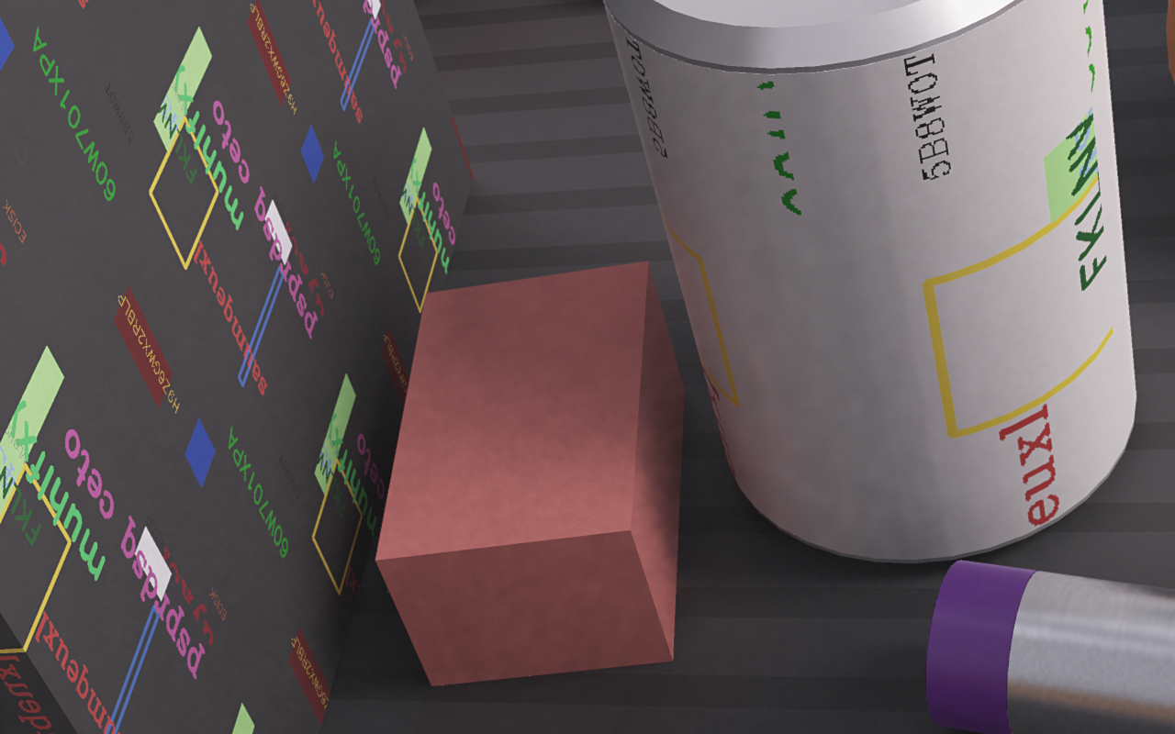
Where along the depth axis is point (662, 250), counting from the camera? (in mm) 434 mm.
How far is point (889, 257) from point (791, 189)? (in mm) 19 mm.
How far is point (180, 163) away from the block at pixel (538, 479)? (in mm) 78 mm.
how far is it point (790, 363) to point (662, 250)
(in mm) 113 mm.
Which is closest to the camera between point (551, 217) and the block at pixel (538, 479)? The block at pixel (538, 479).
Find the distance between point (889, 257) and the camera. (in mm) 303 mm.
What's the range from the camera to point (180, 163)? (in mm) 321 mm.
